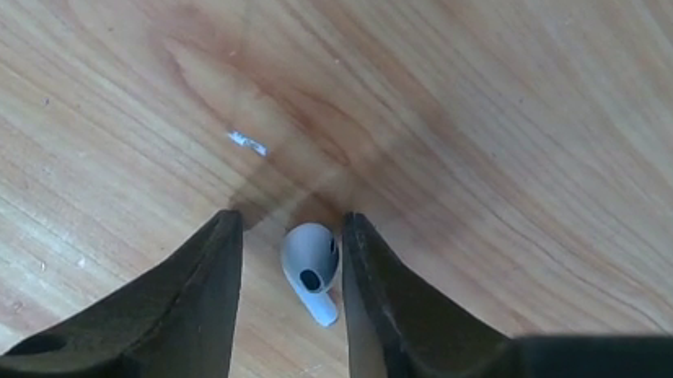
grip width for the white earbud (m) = 0.012
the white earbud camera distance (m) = 0.147
